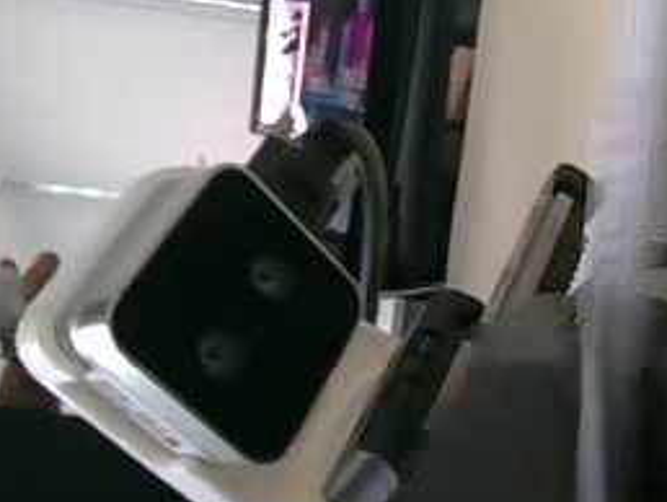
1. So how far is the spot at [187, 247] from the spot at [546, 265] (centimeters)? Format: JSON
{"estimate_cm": 6.7}
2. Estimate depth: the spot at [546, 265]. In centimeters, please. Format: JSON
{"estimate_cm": 19.4}
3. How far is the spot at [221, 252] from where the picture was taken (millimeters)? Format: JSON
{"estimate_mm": 193}
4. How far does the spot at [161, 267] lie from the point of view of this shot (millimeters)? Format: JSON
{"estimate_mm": 187}
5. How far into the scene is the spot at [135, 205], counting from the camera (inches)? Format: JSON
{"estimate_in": 7.9}
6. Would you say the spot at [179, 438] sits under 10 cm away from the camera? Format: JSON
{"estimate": false}
